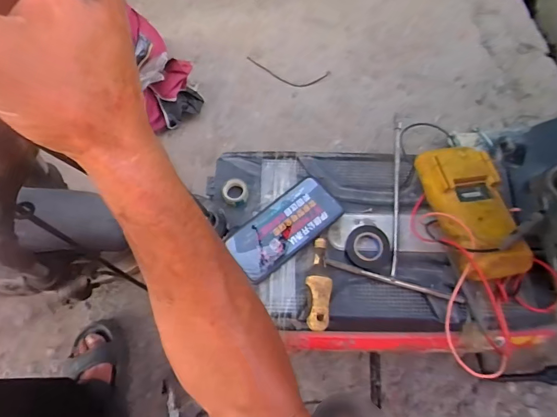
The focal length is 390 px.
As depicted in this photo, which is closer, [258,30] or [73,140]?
[73,140]

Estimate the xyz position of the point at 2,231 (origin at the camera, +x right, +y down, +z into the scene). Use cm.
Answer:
(-26.5, 2.2, 37.2)

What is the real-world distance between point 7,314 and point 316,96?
3.025ft

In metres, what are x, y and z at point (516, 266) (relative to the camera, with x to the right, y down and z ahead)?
(0.299, 0.073, 0.487)

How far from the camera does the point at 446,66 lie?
112.0cm

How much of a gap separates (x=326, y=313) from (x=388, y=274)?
0.103 m

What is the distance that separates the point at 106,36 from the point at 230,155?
1.346 feet

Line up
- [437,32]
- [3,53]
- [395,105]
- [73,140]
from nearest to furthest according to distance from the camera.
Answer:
[3,53], [73,140], [395,105], [437,32]

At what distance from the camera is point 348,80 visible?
1.091 metres

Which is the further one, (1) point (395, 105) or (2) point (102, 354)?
(1) point (395, 105)

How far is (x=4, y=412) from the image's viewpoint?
22.85 inches

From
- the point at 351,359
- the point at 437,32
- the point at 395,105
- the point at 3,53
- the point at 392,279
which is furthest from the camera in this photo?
the point at 437,32

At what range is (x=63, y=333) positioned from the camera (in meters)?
0.863

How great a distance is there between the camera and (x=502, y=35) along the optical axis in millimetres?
1169

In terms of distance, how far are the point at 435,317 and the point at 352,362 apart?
1.165 feet

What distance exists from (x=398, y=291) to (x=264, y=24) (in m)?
0.997

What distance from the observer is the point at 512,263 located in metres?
0.490

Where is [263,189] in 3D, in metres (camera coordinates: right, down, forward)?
(-0.022, -0.028, 0.569)

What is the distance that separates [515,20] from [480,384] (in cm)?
106.4

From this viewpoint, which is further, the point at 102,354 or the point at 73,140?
the point at 102,354

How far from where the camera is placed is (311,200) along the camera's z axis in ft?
1.776

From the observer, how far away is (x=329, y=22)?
1.198 meters

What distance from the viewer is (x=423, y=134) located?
1047 mm
